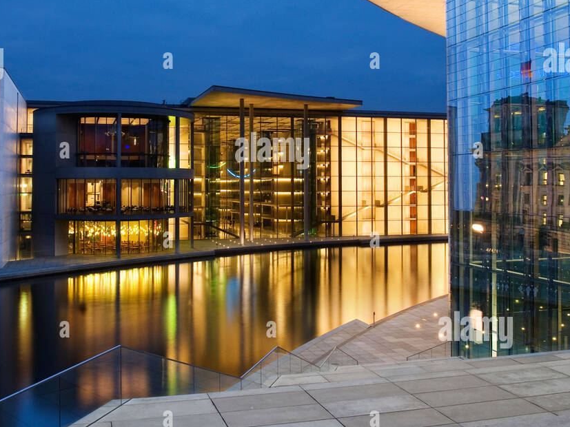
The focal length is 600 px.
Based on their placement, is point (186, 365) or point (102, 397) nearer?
point (102, 397)

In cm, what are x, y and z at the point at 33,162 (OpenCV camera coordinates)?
(-1675, -337, 3931)

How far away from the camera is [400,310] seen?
24444 millimetres

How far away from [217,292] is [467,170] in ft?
41.5

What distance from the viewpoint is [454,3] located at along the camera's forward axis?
23.3 m

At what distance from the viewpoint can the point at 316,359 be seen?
17223mm

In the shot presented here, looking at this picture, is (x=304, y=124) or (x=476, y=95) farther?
(x=304, y=124)

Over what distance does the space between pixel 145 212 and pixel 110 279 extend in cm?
934

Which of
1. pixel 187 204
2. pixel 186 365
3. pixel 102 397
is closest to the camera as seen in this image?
pixel 102 397

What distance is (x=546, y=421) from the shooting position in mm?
6778

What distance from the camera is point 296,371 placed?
45.6ft

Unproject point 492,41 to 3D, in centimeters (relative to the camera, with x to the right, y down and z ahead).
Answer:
(732, -608, 2101)

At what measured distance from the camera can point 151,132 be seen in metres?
40.7

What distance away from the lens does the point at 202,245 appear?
45.5 metres

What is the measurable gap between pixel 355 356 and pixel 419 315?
6533 mm

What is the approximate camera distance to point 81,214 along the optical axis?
3843 cm

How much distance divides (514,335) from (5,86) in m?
28.8

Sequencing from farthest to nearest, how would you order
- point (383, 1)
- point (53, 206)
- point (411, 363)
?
point (53, 206) → point (383, 1) → point (411, 363)

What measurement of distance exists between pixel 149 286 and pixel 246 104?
2269cm

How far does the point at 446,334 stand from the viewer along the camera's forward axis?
2078 cm

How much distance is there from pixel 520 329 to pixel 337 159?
36.4 metres

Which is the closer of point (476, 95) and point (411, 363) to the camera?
point (411, 363)

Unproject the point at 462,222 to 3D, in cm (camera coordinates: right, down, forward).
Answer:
(674, 34, 2289)
